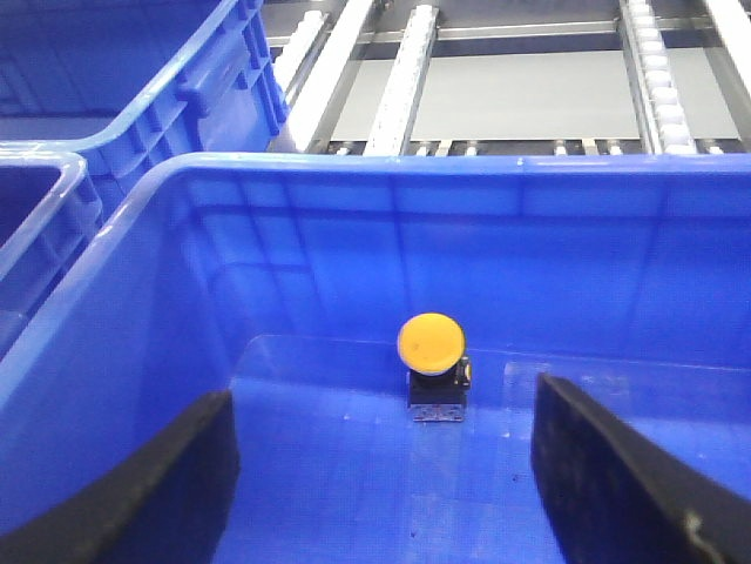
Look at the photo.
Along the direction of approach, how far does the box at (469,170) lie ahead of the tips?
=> 20.3 cm
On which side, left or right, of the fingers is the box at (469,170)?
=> right
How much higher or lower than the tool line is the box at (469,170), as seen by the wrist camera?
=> up: 1.3 cm
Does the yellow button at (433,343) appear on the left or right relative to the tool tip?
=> right
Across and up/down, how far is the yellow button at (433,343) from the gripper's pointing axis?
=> right: 3.1 cm; down: 8.4 cm
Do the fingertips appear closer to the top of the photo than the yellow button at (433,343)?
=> no
